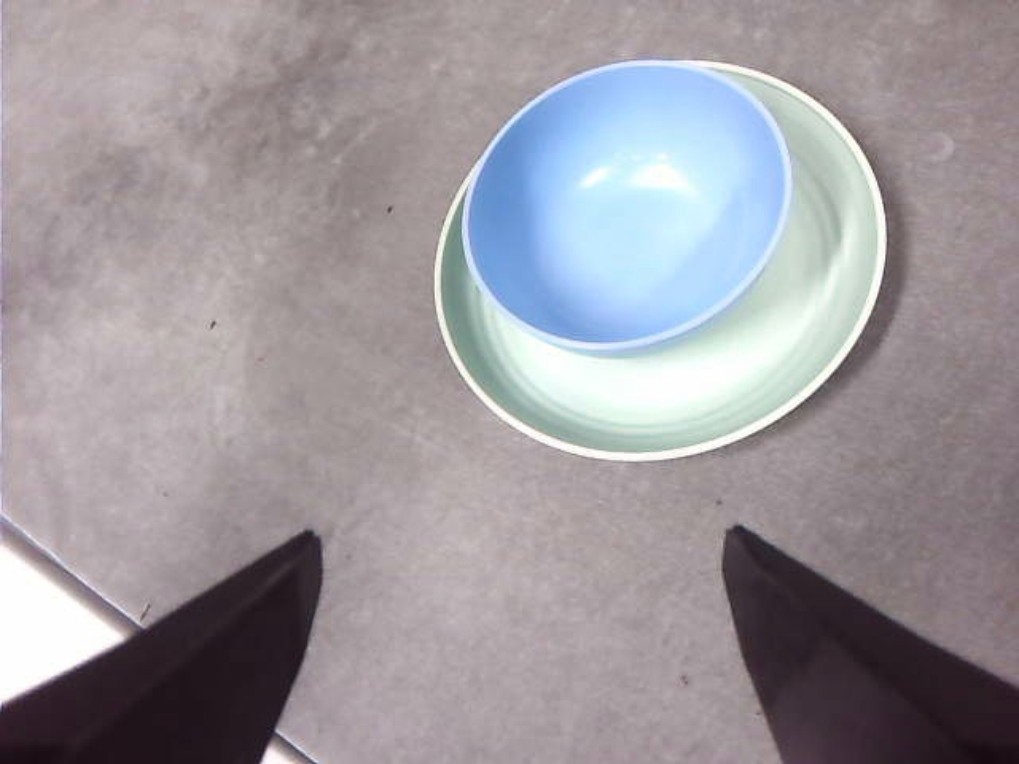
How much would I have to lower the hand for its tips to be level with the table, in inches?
7.6

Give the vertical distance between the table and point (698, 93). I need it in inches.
1.8

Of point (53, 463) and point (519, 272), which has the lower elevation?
point (53, 463)

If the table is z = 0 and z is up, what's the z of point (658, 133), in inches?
0.7

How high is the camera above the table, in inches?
12.3

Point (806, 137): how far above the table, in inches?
0.6

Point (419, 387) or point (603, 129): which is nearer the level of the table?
point (419, 387)

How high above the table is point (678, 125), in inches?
1.0

